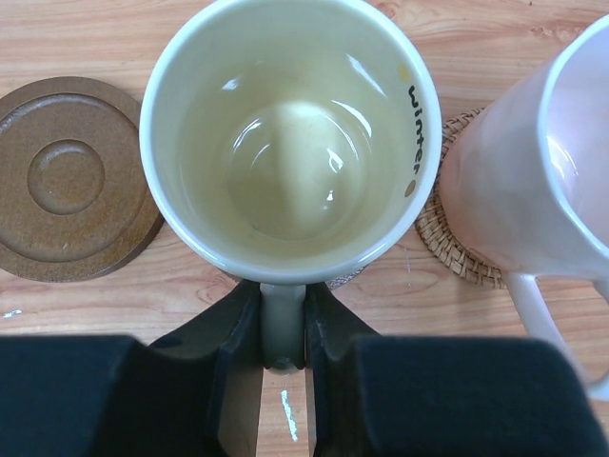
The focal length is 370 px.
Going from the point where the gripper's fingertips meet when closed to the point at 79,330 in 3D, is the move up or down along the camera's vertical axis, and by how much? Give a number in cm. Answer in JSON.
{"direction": "down", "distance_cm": 3.6}

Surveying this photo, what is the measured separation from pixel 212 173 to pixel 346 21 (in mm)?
68

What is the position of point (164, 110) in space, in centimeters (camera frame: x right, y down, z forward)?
(-3.9, -3.2, 10.3)

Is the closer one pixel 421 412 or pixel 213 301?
pixel 421 412

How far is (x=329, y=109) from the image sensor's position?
139 millimetres

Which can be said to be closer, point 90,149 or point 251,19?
point 251,19

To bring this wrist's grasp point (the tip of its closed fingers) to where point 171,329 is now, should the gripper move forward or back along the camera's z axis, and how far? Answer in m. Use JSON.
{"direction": "forward", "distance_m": 0.046}

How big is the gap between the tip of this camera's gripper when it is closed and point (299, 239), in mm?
15

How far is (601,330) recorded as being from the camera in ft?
0.652

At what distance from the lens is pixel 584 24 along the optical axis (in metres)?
0.217

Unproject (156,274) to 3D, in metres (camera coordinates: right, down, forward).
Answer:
(-0.078, 0.026, 0.198)

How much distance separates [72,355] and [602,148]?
221mm

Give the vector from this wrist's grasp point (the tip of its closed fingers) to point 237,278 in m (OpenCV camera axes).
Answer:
(-0.028, 0.008, 0.047)

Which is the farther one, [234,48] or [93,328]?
[93,328]

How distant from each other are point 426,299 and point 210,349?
0.156 metres

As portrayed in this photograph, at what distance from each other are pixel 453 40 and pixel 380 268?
14.0 centimetres

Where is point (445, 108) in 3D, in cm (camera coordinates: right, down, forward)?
(8.2, -6.7, 21.0)

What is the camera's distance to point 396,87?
0.356ft

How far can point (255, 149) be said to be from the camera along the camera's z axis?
5.71 inches

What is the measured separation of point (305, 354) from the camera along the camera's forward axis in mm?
113

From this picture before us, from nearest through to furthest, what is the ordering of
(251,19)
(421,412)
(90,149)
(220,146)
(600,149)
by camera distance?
1. (421,412)
2. (251,19)
3. (220,146)
4. (600,149)
5. (90,149)

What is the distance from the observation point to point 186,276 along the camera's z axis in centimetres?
19.8

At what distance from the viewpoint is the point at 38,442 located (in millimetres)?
28

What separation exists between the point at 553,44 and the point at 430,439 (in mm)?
263

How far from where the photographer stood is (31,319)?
7.65 inches

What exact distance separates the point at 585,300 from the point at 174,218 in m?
0.220

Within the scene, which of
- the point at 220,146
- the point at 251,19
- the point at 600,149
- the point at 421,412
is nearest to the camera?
the point at 421,412
